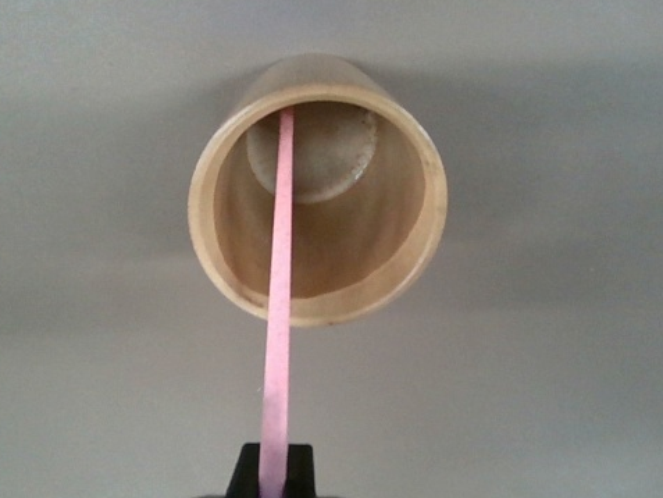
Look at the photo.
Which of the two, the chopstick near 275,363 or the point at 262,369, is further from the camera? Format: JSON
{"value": "point at 262,369"}
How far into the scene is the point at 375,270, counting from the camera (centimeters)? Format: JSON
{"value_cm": 19.6}
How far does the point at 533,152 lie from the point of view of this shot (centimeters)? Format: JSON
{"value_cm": 29.8}
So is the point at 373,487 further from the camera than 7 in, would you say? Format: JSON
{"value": true}
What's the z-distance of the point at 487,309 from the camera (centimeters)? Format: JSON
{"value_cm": 33.6}
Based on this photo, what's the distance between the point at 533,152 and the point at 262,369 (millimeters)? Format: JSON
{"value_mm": 208}
